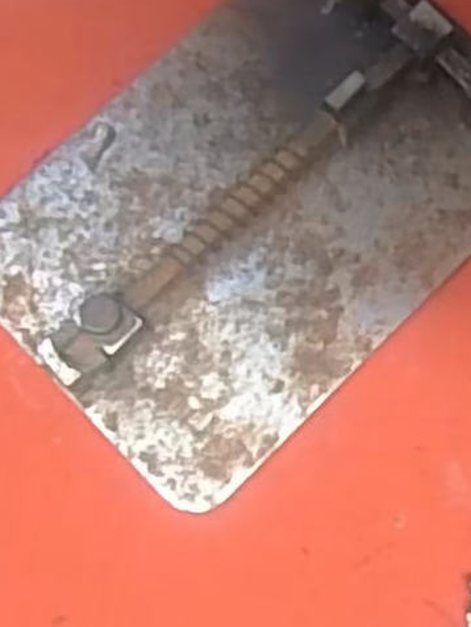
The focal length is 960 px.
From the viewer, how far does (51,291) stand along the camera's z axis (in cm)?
20.7

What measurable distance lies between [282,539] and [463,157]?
0.296 ft

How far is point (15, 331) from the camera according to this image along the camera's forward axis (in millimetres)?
206

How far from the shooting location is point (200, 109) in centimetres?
21.3

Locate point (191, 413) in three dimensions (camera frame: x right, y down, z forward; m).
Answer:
(-0.009, 0.021, 0.200)

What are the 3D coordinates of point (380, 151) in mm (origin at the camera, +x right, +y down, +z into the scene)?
(32, -35, 209)

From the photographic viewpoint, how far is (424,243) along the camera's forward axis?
20.4cm

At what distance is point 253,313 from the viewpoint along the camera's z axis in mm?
203

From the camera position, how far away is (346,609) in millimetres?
192

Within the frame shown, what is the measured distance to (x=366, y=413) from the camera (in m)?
0.200

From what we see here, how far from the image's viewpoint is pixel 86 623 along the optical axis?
7.69 inches

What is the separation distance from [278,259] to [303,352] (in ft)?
0.068

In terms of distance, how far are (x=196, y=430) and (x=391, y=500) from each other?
43 millimetres

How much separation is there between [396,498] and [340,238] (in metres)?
0.056

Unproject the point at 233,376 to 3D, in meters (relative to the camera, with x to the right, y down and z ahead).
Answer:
(0.000, 0.013, 0.201)

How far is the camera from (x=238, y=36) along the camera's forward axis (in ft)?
0.710

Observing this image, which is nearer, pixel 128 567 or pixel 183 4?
pixel 128 567

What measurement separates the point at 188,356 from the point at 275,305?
0.83 inches

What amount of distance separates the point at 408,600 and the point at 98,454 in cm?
7.0

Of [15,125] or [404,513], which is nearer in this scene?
[404,513]
